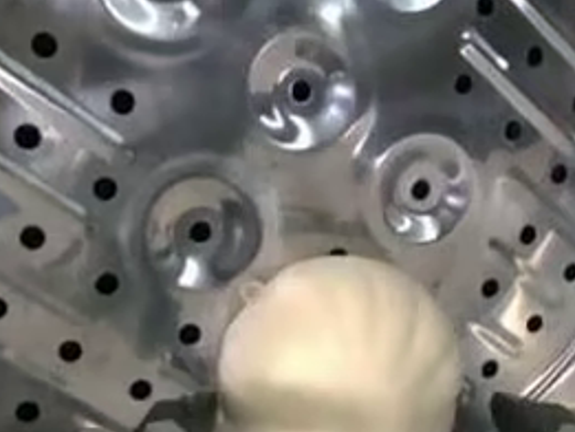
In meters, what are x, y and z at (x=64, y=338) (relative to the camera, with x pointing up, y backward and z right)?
(-0.036, -0.216, -0.066)

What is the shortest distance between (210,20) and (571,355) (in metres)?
0.17

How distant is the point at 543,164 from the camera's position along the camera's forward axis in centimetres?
24.6

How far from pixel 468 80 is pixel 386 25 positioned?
34 millimetres

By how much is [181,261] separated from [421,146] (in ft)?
0.28

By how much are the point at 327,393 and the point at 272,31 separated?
0.11 metres

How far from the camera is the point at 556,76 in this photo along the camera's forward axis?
24.0 centimetres

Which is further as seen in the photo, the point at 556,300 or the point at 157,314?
the point at 556,300

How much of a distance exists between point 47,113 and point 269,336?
0.09 meters

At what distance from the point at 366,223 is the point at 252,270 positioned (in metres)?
0.04

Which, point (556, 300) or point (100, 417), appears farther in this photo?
point (556, 300)

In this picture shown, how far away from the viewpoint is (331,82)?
0.22 meters

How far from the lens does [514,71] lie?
0.769ft

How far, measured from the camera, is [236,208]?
22.0cm

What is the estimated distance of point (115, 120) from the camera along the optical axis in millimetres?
204

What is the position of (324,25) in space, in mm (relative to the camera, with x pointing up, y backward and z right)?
(56, -214, 11)

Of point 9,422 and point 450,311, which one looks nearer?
point 9,422

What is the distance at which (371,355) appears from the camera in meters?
0.23

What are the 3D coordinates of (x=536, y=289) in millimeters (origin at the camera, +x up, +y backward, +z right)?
(-27, -256, 90)

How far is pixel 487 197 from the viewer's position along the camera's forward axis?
0.796 ft

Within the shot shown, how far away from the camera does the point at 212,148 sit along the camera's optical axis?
0.21m
